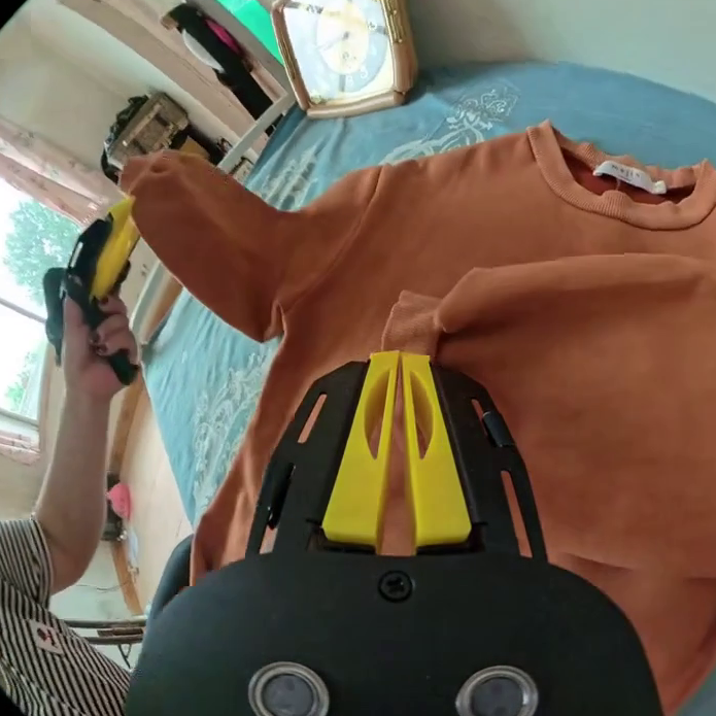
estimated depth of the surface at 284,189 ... 22.7 inches
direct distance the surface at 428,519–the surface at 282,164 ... 32.1 inches
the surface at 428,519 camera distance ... 2.4 inches
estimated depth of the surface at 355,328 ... 12.9 inches
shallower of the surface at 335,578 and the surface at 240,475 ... the surface at 335,578
